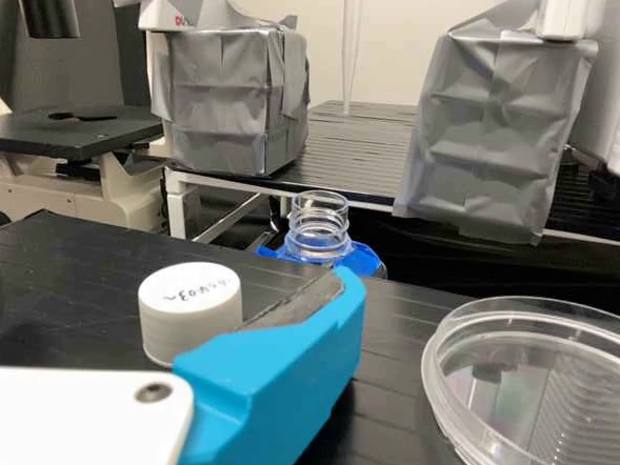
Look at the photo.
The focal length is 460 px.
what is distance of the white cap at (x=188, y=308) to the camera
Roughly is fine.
16 centimetres from the camera.

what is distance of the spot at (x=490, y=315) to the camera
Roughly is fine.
19 centimetres from the camera.

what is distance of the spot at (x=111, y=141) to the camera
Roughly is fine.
40 centimetres from the camera.

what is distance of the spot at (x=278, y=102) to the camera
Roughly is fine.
37 centimetres from the camera.

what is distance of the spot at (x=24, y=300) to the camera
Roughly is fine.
21 centimetres from the camera.

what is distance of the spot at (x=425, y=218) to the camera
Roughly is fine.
32 centimetres from the camera.

